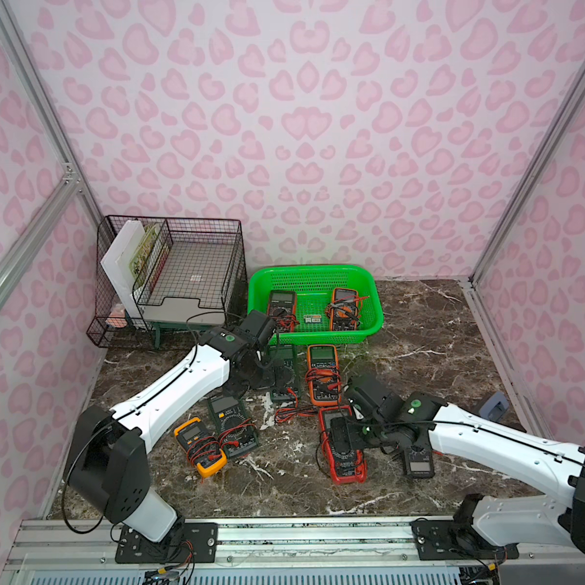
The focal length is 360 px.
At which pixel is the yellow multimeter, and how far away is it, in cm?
(202, 449), 82.6 cm
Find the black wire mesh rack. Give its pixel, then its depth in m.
(158, 272), 1.037 m
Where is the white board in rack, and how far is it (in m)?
(116, 261), 0.906 m
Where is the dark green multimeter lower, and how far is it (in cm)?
(233, 417), 89.3 cm
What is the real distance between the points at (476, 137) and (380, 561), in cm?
99.6
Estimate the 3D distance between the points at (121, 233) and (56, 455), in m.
0.590
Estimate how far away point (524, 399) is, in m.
0.987
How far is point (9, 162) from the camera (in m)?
0.758
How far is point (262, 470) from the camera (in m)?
0.849
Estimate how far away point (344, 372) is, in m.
1.008
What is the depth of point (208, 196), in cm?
103.6
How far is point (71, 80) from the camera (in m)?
0.811
